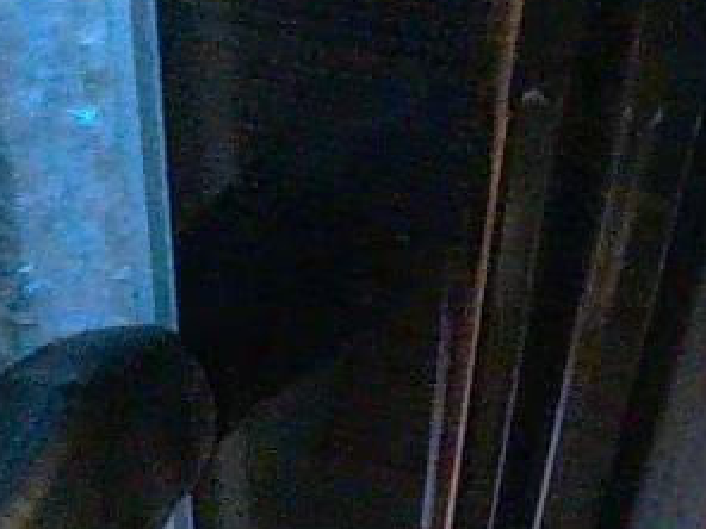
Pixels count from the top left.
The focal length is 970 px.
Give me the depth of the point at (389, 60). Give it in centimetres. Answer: About 8 cm from the camera.
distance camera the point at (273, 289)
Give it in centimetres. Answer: Depth: 9 cm.
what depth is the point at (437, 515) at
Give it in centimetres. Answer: The point at (437, 515) sits about 10 cm away.
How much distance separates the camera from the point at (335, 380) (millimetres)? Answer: The camera is 96 mm from the point at (335, 380).
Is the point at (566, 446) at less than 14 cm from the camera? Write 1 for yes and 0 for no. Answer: 1
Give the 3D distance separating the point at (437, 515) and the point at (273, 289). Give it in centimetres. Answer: It's about 3 cm.
